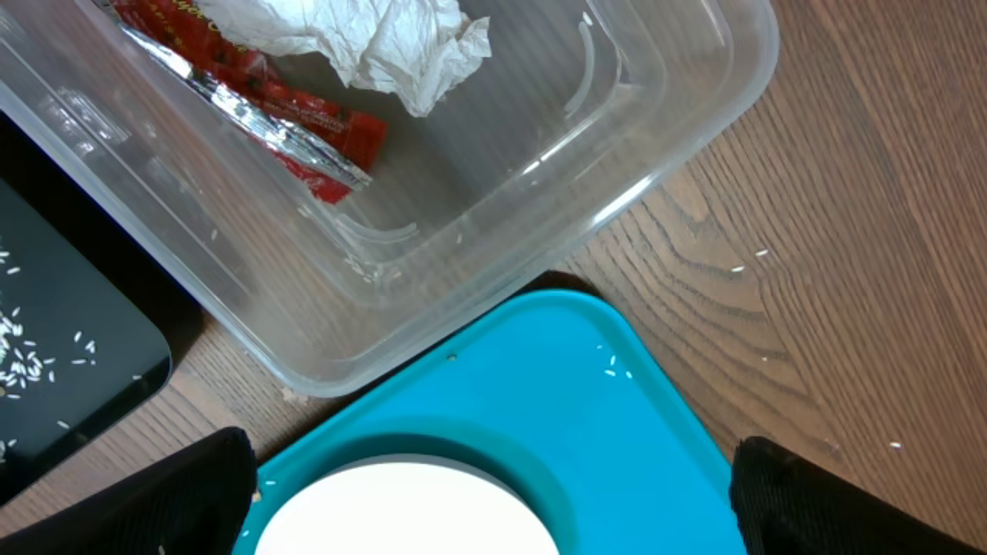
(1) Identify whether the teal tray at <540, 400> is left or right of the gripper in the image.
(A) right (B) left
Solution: (A)
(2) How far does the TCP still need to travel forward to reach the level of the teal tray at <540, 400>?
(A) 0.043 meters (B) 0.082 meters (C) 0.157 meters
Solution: (C)
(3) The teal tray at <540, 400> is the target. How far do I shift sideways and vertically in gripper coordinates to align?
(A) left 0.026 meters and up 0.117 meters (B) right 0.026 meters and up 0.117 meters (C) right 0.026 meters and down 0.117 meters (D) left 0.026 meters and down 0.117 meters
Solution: (C)
